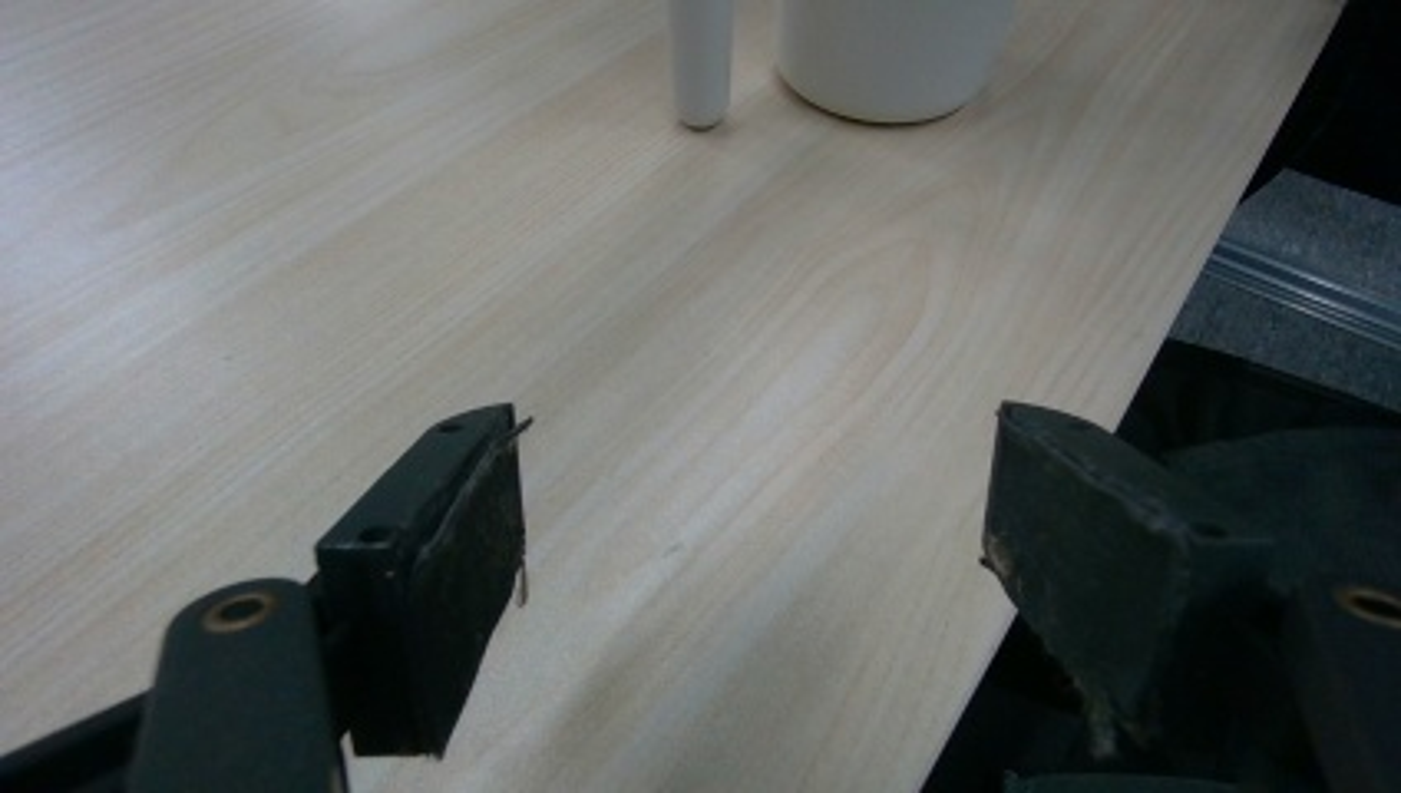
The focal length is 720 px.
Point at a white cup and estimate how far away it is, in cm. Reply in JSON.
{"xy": [893, 57], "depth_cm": 20.6}
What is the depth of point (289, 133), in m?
0.223
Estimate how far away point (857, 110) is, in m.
0.218
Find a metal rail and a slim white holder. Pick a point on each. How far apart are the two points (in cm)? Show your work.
Metal rail: pixel (1303, 282), depth ≈ 101.9 cm
Slim white holder: pixel (698, 64), depth ≈ 20.9 cm
Offset in the image plane ≈ 86.7 cm
Depth offset = 101.9 - 20.9 = 81.0 cm
Straight-line distance = √(offset in the image plane² + depth offset²) = √(86.7² + 81.0²) = 118.7 cm
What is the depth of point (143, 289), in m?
0.184
